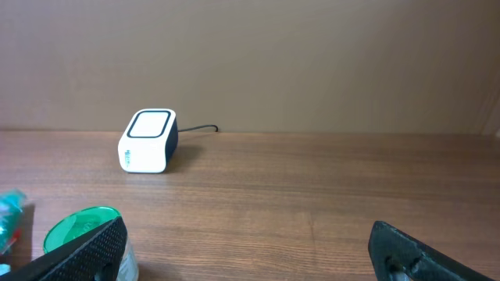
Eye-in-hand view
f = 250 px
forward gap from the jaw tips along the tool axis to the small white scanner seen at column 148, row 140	34.9 centimeters.
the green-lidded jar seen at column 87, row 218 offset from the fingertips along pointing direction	12.2 centimeters.
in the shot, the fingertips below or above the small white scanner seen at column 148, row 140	Below.
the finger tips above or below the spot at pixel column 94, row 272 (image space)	Above.
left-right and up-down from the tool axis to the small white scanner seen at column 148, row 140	18.4 centimeters left, then 12.4 centimeters down.
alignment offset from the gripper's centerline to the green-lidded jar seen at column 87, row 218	16.0 centimeters left, then 10.5 centimeters down.
